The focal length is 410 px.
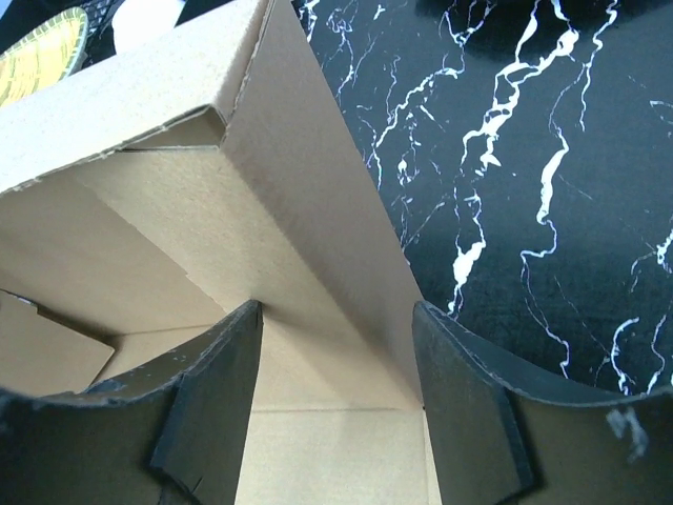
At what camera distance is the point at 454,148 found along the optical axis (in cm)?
27.1

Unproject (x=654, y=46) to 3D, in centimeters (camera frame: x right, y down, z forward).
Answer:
(18.5, -12.4, 24.0)

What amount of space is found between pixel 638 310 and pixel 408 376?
0.12m

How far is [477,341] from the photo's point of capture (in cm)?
10.4

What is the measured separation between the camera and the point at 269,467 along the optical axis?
9.08 inches

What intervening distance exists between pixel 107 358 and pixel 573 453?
1.081ft

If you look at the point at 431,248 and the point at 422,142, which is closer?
the point at 431,248

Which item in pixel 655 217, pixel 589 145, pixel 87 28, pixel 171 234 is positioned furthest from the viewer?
pixel 87 28

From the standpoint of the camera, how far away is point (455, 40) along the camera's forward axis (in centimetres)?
30.4

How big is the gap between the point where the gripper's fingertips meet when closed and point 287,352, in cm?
4.1

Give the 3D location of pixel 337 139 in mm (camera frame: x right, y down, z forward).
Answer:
(-1, -38, 135)

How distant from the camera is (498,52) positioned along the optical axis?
0.934 feet

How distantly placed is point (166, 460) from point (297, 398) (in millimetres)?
172

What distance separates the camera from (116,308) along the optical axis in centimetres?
26.4

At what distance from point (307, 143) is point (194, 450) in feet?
0.27

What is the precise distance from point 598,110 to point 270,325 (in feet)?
0.74

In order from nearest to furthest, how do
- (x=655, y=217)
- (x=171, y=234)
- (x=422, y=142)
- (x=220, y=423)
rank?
(x=220, y=423) → (x=171, y=234) → (x=655, y=217) → (x=422, y=142)

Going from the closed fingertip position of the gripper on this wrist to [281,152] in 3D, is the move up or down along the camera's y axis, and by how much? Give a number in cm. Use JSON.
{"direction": "up", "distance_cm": 4.6}

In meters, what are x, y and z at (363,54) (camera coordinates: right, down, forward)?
(0.019, -0.168, 0.339)

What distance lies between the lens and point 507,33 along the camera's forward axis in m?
0.29

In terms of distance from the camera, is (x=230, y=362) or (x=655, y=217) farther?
(x=655, y=217)

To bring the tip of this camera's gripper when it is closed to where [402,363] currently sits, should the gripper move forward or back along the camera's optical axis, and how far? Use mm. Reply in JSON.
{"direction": "forward", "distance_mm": 32}

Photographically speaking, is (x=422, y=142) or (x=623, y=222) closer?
(x=623, y=222)

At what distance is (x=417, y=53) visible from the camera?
31.5 centimetres

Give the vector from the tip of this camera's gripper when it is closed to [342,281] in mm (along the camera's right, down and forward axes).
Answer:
(2, -11, -15)

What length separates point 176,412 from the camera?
7.3 cm

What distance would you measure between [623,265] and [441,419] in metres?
0.16
